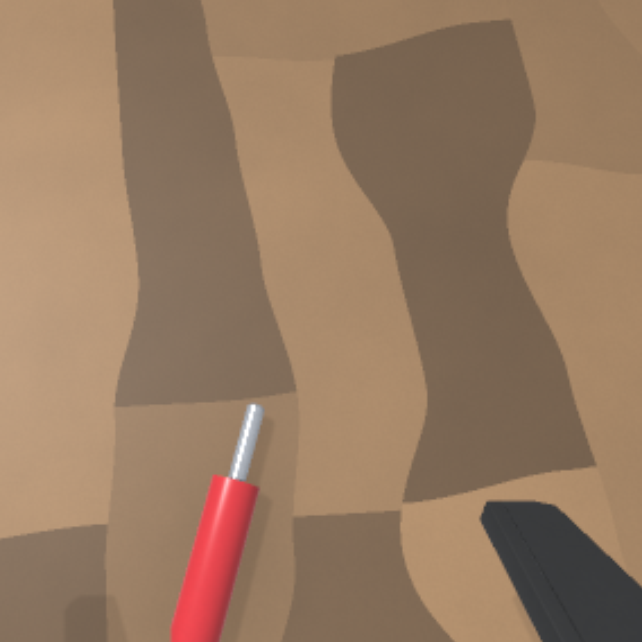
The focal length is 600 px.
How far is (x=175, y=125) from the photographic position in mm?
165

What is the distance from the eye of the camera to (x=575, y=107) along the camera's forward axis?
0.18m

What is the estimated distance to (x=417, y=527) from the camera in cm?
13.8

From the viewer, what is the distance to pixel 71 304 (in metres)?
0.14

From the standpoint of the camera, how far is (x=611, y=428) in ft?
0.50

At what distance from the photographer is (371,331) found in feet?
0.50

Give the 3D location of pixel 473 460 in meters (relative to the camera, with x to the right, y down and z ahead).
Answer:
(0.034, 0.032, 0.145)

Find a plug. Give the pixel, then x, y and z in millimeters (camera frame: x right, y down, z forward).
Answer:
(215, 557), at (-22, 49, 119)

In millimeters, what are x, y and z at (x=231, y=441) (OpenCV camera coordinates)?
(-21, 29, 139)

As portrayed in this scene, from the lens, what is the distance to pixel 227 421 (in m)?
0.14

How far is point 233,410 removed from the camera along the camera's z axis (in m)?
0.14
